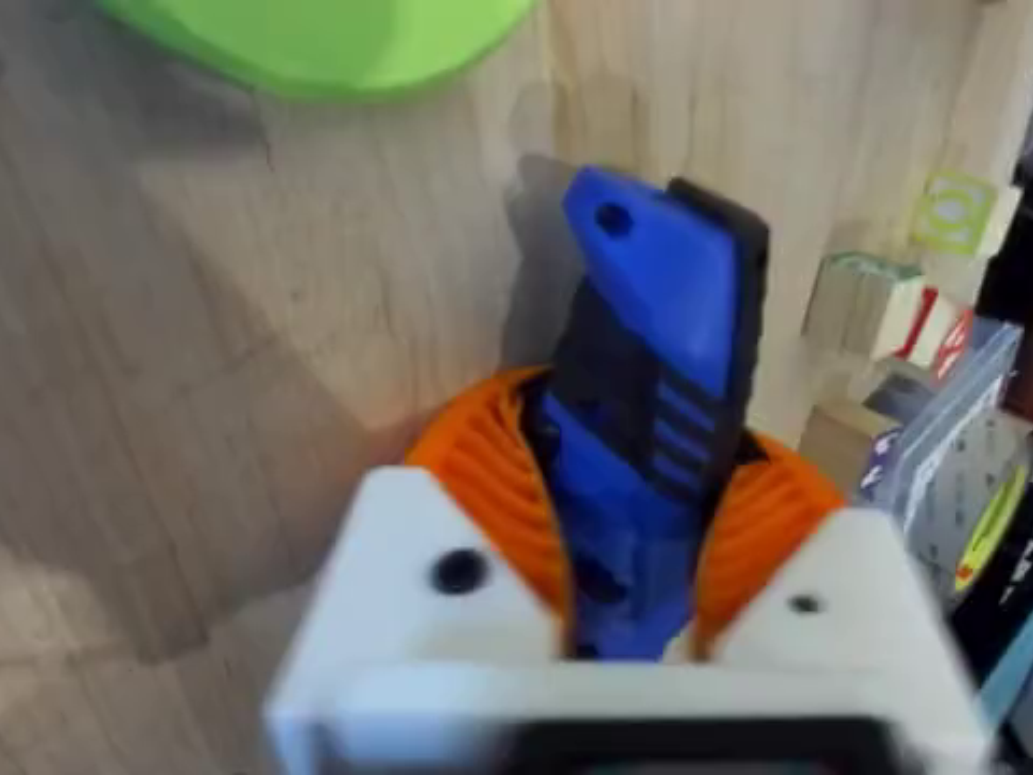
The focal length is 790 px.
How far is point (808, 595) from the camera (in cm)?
13.3
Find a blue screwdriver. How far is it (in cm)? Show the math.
Location: (644, 410)
Endpoints: (533, 402), (742, 436)
Size in pixels = √((742 - 533)² + (436 - 402)²) = 212 px
Actual size ≈ 4.7 cm
Depth = focal length × actual size / size in pixels = 790 × 4.7 / 212 = 17.5 cm
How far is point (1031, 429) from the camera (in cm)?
40.8
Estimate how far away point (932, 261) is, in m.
0.374
